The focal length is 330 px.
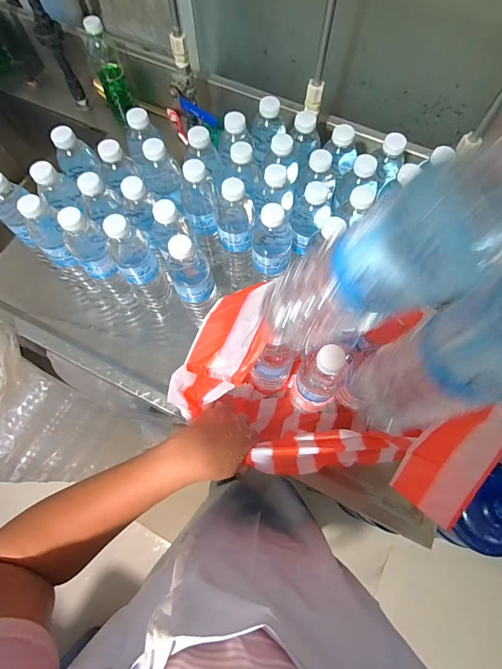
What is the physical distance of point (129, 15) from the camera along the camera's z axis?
0.830m

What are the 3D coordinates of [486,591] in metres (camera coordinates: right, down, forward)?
(0.927, 1.018, 1.250)

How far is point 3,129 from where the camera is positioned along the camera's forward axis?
960 millimetres

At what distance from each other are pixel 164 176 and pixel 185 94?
9.16 inches

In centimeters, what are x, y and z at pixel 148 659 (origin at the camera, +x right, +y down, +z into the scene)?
(-6.1, 19.4, 18.9)

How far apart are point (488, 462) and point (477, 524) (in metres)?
0.873

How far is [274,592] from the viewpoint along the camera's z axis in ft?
0.875

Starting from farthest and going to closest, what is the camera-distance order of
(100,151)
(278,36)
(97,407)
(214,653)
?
(97,407)
(278,36)
(100,151)
(214,653)

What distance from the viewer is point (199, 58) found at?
766 mm

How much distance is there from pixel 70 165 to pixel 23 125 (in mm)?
659

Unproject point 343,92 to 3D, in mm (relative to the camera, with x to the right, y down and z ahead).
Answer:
(182, -471, 680)

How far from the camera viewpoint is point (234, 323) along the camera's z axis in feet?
1.142

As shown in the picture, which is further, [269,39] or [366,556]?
[366,556]

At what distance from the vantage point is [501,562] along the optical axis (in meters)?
1.255

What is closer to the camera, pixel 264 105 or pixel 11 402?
pixel 264 105

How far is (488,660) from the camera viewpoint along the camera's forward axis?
1.152 metres

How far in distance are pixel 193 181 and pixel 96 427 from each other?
0.697m

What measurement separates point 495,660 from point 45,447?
5.528ft

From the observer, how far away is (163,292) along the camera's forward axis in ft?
1.982

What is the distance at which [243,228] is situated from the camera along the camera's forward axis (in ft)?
1.673

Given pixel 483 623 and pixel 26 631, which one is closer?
pixel 26 631

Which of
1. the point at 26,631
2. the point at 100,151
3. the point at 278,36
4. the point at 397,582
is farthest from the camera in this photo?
the point at 397,582

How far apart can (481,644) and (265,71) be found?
77.30 inches
